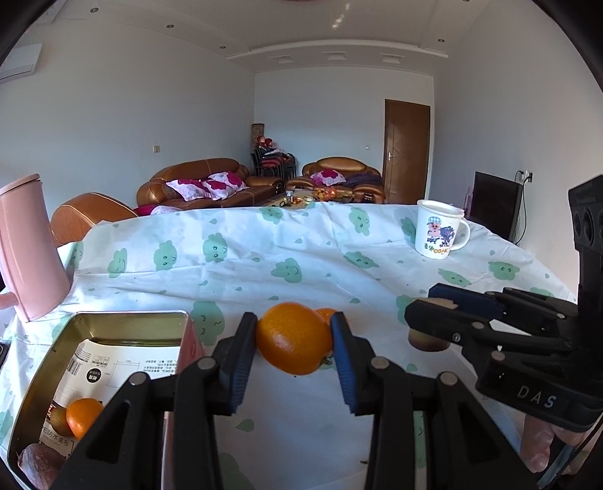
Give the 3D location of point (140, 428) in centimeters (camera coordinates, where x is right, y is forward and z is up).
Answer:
(-4.4, 3.8, -5.0)

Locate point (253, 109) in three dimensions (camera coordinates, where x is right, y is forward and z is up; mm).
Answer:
(-965, 4267, 2855)

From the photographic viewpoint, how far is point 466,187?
2.468 metres

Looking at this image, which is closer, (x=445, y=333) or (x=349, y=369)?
(x=349, y=369)

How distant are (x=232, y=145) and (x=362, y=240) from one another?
4.049 meters

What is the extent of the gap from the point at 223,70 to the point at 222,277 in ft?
14.248

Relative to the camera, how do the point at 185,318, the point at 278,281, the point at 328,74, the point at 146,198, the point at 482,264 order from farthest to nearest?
the point at 328,74
the point at 146,198
the point at 482,264
the point at 278,281
the point at 185,318

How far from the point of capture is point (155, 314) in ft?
0.570

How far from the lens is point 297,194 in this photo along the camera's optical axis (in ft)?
7.984

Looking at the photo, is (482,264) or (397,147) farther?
(397,147)

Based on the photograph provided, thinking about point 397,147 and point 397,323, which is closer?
point 397,323

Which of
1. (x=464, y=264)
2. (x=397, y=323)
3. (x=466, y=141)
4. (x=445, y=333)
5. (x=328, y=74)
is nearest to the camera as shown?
(x=445, y=333)

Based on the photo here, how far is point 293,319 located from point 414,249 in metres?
0.409

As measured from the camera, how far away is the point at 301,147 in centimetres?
432.0

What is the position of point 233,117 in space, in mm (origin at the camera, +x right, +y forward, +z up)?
(-1205, 3715, 2356)

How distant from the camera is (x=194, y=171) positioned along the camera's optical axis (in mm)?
2737

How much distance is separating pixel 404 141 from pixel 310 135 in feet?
5.874

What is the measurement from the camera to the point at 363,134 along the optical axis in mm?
3941

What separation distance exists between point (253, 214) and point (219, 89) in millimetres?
3993

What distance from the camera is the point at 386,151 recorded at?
3.956m

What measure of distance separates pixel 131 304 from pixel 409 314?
0.305 meters

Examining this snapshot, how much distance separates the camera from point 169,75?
84.27 inches

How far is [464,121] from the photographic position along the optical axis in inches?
90.94
